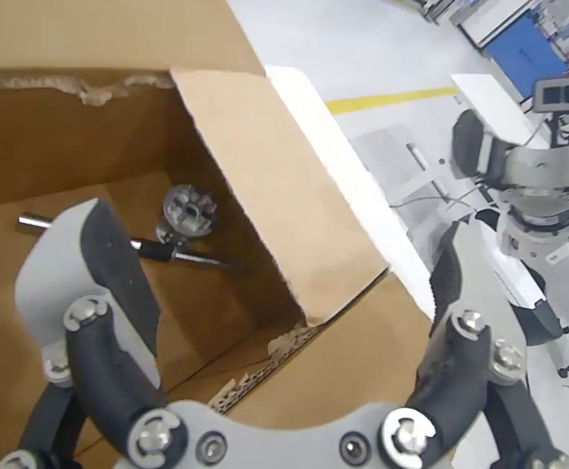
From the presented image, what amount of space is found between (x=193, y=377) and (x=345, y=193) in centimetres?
41.6

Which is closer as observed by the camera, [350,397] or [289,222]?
[350,397]

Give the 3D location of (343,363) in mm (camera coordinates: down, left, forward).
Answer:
(90, -41, 243)

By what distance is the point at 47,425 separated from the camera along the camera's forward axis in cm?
7.5

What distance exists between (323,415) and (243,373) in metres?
0.055

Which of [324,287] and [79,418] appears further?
[324,287]

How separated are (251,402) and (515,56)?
21.066 feet

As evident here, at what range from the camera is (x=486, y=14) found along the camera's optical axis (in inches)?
181.91

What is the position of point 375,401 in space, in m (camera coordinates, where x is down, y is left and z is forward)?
(0.114, -0.062, 0.238)

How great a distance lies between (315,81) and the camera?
202.4cm

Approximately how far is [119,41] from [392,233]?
54.8 cm

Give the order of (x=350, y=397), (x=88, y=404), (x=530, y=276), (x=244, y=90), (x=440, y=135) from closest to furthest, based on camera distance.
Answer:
1. (x=88, y=404)
2. (x=350, y=397)
3. (x=244, y=90)
4. (x=530, y=276)
5. (x=440, y=135)

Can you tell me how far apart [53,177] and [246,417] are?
0.268m

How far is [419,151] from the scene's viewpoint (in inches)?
92.56

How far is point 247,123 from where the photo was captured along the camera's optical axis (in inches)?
11.66

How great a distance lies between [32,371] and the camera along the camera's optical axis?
26.2 centimetres

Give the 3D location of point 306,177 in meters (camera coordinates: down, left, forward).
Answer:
(-0.053, -0.021, 0.314)

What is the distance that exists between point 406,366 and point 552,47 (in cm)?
627.4

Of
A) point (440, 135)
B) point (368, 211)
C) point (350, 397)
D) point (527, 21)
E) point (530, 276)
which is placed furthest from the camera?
point (527, 21)

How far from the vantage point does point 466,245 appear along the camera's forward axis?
0.107 m

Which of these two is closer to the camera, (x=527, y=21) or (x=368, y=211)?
(x=368, y=211)

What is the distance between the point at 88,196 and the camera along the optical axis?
0.341m

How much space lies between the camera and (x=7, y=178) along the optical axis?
10.64 inches
